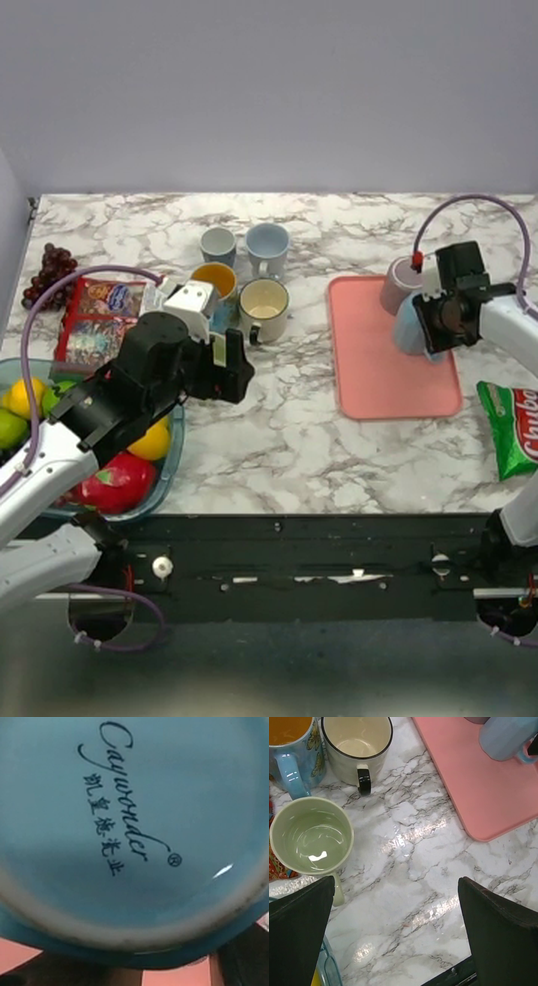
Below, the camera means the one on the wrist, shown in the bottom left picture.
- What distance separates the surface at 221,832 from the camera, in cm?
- 6.8 cm
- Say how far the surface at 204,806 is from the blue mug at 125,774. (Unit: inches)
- 0.5 in
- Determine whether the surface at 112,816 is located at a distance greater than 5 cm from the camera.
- Yes
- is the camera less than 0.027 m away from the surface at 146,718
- No
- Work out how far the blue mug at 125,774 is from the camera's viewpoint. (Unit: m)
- 0.065 m
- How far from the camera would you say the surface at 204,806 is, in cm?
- 6.7 cm
